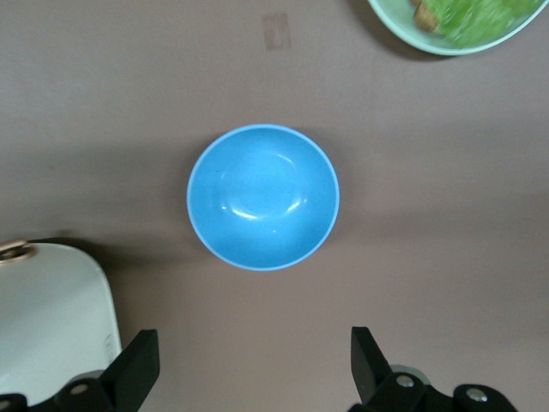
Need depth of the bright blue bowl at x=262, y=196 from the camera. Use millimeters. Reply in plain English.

The z-distance from the camera to the bright blue bowl at x=262, y=196 is 334 millimeters.

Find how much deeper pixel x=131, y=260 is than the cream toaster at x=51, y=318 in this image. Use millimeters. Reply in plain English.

The depth of pixel x=131, y=260 exceeds that of the cream toaster at x=51, y=318 by 93 millimeters.

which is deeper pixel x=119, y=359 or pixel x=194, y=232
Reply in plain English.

Between pixel x=119, y=359 and pixel x=194, y=232, the more distant from the lens is pixel x=194, y=232.

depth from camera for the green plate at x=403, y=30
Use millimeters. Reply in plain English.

The distance from the camera to the green plate at x=403, y=30 is 290 millimeters.

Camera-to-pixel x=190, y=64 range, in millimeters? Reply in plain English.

Measured from the camera, pixel x=190, y=64 is 307 millimeters away.

